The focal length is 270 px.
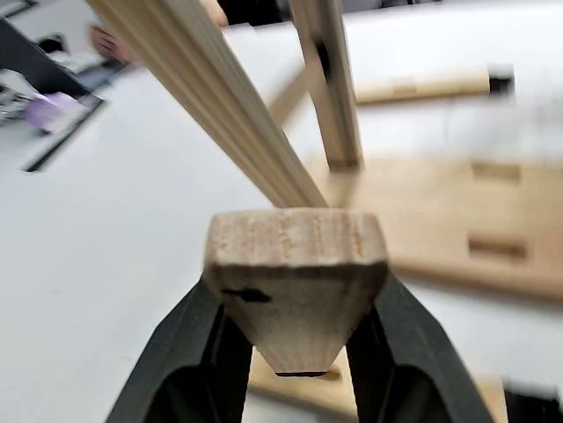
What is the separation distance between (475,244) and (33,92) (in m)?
0.891

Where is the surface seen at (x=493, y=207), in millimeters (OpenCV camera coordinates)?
(164, -18, 217)

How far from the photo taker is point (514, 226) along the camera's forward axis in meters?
0.203

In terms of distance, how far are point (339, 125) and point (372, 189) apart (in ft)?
0.222

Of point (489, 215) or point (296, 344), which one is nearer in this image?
point (296, 344)

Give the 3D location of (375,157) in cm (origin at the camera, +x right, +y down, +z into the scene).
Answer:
(9.1, -7.7, 28.7)

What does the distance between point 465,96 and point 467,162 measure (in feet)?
0.491

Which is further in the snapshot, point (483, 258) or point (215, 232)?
point (483, 258)

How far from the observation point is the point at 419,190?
0.803ft

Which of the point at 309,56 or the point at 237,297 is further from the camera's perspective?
the point at 309,56

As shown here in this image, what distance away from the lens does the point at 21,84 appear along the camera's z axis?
0.589 meters

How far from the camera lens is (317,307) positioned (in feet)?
0.181

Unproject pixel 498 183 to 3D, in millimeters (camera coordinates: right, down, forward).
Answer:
(178, -39, 230)

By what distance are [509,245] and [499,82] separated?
265mm

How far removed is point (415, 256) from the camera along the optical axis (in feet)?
0.668

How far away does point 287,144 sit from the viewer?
14.9cm

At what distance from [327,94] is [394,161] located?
0.320 ft

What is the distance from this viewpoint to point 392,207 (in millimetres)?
239

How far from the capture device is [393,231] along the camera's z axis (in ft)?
0.731

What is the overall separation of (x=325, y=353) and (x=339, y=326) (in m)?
0.028

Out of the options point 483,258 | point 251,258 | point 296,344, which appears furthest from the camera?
point 483,258

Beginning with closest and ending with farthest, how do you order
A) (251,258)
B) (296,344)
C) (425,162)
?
(251,258), (296,344), (425,162)

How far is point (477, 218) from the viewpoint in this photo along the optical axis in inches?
8.41
